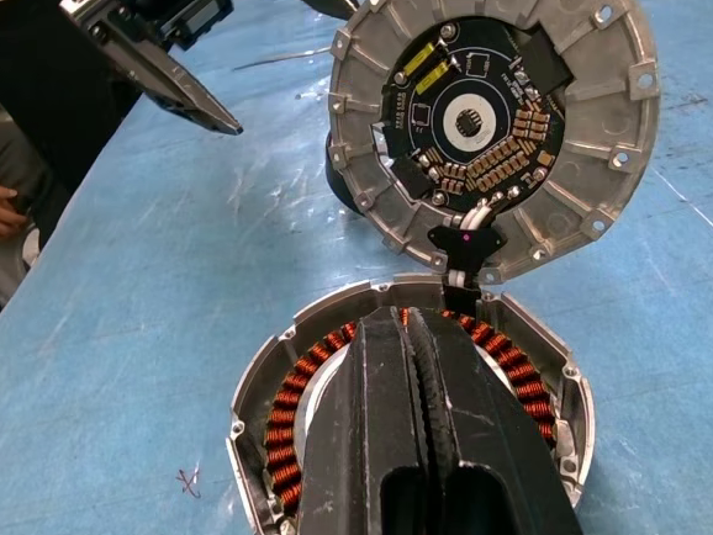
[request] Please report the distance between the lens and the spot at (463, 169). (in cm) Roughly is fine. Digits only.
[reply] 15
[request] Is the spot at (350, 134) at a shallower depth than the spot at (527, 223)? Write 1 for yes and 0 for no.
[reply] 0
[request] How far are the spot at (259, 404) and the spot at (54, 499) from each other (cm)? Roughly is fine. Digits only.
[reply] 9
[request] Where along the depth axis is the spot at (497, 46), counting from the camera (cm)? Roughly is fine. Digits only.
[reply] 13
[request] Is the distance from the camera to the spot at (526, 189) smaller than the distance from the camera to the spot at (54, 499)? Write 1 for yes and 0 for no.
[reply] 1
